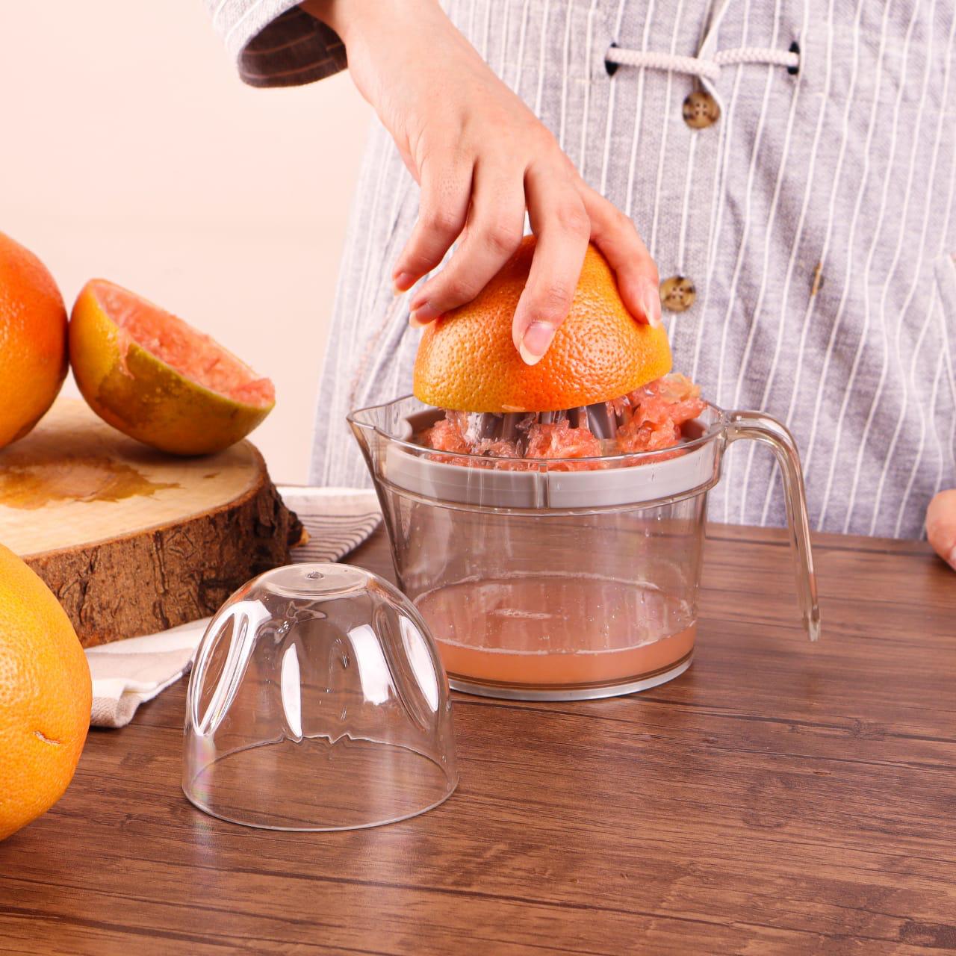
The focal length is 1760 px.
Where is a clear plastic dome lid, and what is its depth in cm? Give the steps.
Position in the image: (318, 706)
Endpoints: (187, 713), (448, 698)
Span in pixels = √((448 - 187)² + (713 - 698)²) = 261 px
Real span ≈ 8.9 cm
Distance from the camera = focal length · real span / span in pixels = 1760 · 8.9 / 261 = 60.0 cm
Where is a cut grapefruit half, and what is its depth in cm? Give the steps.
Position in the image: (161, 375)
Endpoints: (70, 317), (249, 430)
Span in pixels = √((249 - 70)² + (430 - 317)²) = 212 px
Real span ≈ 9.5 cm
Distance from the camera = focal length · real span / span in pixels = 1760 · 9.5 / 212 = 78.9 cm
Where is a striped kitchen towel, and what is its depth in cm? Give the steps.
Position in the image: (178, 645)
Endpoints: (92, 717), (370, 491)
Span in pixels = √((370 - 92)² + (717 - 491)²) = 358 px
Real span ≈ 14.4 cm
Distance from the camera = focal length · real span / span in pixels = 1760 · 14.4 / 358 = 70.8 cm
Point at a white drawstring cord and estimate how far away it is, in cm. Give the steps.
Position in the image: (700, 62)
Endpoints: (606, 60), (799, 60)
Span in pixels = 799 - 606 = 193 px
Real span ≈ 10.1 cm
Distance from the camera = focal length · real span / span in pixels = 1760 · 10.1 / 193 = 92.1 cm
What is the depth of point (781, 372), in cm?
96.6
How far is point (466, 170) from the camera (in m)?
0.685
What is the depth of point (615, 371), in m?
0.639
